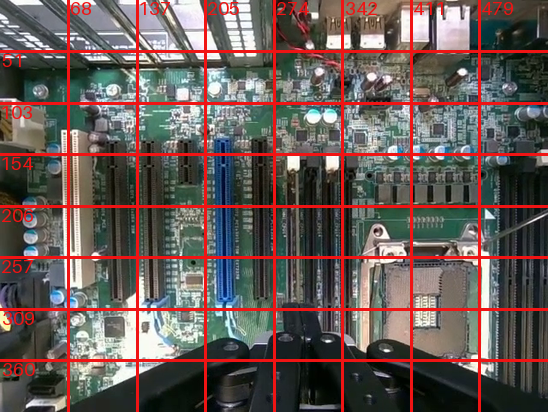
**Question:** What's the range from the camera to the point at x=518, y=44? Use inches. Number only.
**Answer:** 7.2

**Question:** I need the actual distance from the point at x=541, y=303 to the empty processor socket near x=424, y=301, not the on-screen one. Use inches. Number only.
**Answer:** 2.7

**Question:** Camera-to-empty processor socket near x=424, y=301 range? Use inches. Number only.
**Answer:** 7.7

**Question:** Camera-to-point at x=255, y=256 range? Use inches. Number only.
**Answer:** 7.6

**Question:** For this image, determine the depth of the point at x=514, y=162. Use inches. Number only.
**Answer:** 7.6

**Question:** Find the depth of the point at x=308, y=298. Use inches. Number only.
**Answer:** 7.7

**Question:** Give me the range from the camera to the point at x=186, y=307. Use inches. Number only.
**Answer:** 7.8

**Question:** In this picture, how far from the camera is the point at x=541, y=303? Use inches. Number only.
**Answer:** 7.7

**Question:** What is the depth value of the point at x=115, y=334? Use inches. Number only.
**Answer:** 7.8

